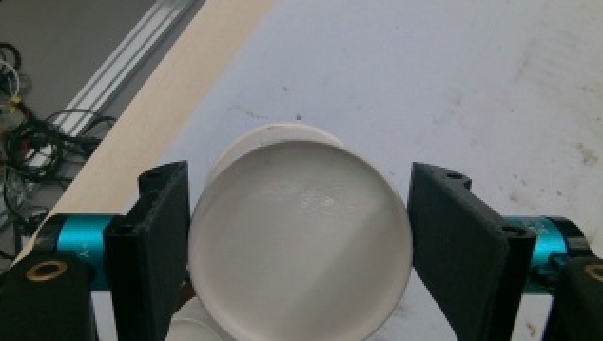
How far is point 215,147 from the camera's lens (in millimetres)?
396

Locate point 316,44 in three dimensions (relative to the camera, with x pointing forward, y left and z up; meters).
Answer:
(0.421, -0.014, 0.125)

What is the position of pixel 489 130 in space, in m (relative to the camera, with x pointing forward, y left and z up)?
(0.397, -0.172, 0.036)

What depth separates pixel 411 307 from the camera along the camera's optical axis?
360mm

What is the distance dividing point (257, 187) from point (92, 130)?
3.807 ft

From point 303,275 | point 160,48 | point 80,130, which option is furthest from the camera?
point 160,48

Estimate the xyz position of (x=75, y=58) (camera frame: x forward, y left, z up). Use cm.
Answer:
(114.7, 65.4, 32.5)

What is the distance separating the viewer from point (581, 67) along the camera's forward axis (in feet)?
1.348

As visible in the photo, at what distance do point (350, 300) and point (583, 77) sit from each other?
1.359 feet

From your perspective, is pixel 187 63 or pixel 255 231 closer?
pixel 255 231

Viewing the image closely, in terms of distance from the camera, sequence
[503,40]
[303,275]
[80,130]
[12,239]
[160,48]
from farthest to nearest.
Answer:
[160,48] → [80,130] → [12,239] → [503,40] → [303,275]

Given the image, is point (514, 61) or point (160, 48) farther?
point (160, 48)

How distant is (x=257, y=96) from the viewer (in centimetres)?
40.8

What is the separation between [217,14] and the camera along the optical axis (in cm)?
45.4

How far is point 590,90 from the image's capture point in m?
0.405

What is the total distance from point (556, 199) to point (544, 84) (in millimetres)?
108

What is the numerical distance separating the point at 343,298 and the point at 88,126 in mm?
1170

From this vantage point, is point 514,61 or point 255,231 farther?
point 514,61

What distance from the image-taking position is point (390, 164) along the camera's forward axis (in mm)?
390

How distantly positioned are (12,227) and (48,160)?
194 mm

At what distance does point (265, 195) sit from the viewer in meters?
0.097

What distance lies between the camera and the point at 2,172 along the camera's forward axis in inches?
40.24

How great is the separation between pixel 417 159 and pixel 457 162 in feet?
0.116
